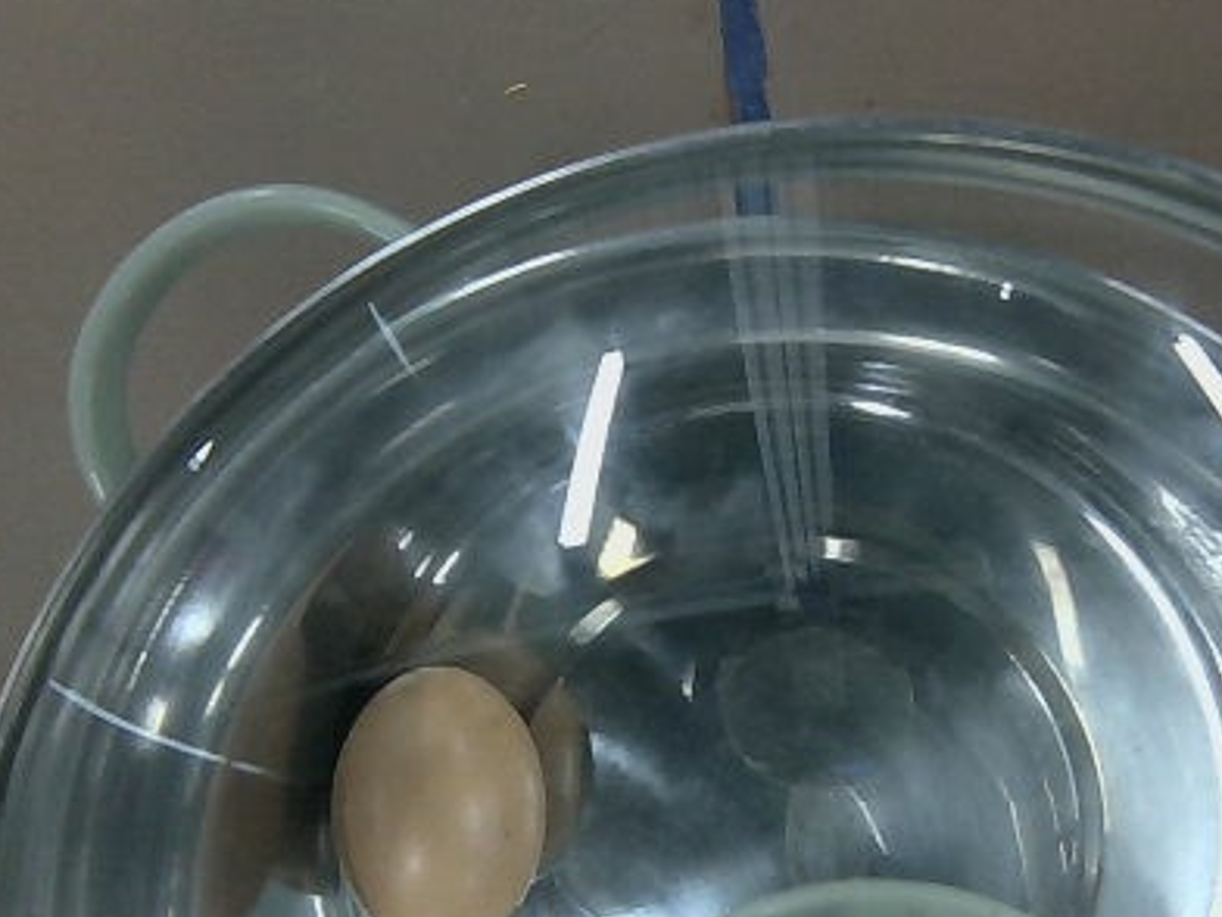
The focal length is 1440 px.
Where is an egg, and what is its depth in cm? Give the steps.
Location: (437, 790)
Opposite edges: (331, 810), (543, 810)
Size in the image = 543 - 331 = 212 px
Real size ≈ 4.0 cm
Distance from the camera = focal length × real size / size in the image = 1440 × 4.0 / 212 = 27.2 cm
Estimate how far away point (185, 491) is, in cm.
19.4
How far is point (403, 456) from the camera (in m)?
0.215
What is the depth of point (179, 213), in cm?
33.9
